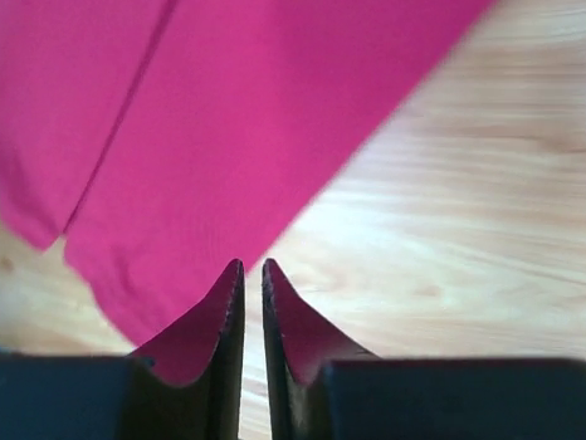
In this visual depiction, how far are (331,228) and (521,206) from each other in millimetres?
87

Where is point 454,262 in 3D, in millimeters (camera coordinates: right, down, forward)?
(75, 19, 232)

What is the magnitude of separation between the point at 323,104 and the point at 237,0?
6.0cm

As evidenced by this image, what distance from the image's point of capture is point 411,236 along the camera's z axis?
235 mm

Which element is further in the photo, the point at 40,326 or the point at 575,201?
the point at 40,326

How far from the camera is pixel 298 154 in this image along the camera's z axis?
238mm

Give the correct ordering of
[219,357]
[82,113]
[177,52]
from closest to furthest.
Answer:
1. [219,357]
2. [177,52]
3. [82,113]

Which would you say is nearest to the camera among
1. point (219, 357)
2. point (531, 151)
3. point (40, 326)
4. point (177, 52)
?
point (219, 357)

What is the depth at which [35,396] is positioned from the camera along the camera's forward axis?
0.031 m

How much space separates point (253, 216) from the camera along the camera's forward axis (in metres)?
0.268

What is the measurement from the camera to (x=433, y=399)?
33 millimetres

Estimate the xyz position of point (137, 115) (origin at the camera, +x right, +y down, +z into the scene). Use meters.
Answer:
(-0.088, -0.059, 0.267)

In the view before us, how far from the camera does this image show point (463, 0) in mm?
178

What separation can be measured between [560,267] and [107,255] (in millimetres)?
273

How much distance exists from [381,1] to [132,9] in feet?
0.409

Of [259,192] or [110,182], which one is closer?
[259,192]

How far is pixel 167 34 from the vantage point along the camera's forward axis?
0.760ft

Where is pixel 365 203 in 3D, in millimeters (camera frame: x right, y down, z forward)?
(34, -8, 236)

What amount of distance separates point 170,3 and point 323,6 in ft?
0.253

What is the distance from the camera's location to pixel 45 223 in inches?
13.85

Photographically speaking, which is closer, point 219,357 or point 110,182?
point 219,357

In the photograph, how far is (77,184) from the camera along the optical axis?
12.53 inches

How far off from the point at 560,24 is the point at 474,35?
28mm
